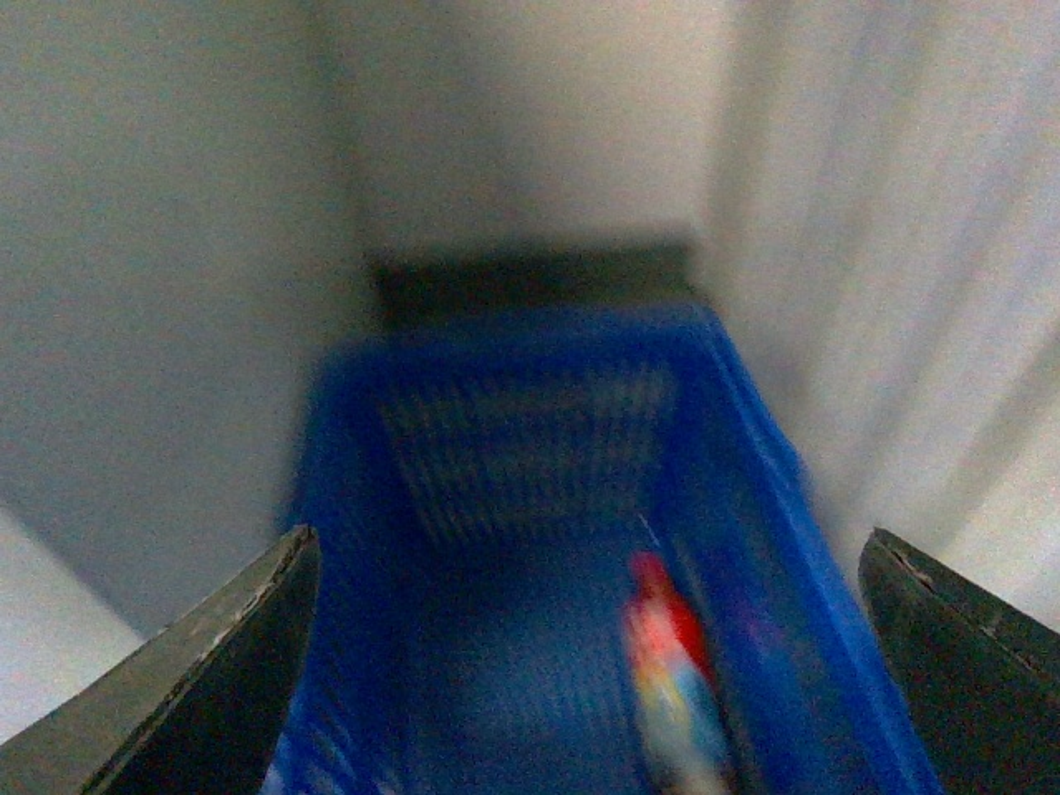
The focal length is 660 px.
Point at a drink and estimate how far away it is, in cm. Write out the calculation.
Position in the image: (669, 664)
Endpoints: (633, 684), (710, 668)
Size in the image = √((710 - 633)² + (684 - 668)²) = 79 px
Physical size ≈ 6.5 cm
Distance from the camera = focal length · physical size / size in the image = 660 · 6.5 / 79 = 54.3 cm
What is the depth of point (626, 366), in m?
0.51
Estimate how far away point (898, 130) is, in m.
0.41
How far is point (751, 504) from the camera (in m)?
0.41
